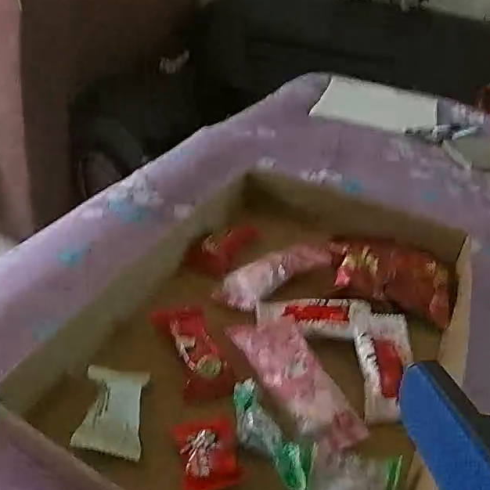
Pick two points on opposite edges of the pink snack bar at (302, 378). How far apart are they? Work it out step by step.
Physical span ≈ 3.1 cm
Endpoints: (274, 398), (321, 366)
Span in the image = √((321 - 274)² + (398 - 366)²) = 57 px
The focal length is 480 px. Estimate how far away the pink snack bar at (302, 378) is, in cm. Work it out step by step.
Depth = focal length · physical span / span in the image = 480 · 3.1 / 57 = 26.1 cm
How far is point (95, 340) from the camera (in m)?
0.281
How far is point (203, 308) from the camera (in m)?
0.322
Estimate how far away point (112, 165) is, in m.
1.500
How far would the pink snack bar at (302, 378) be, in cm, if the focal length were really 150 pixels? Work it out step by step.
Depth = focal length · physical span / span in the image = 150 · 3.1 / 57 = 8.2 cm
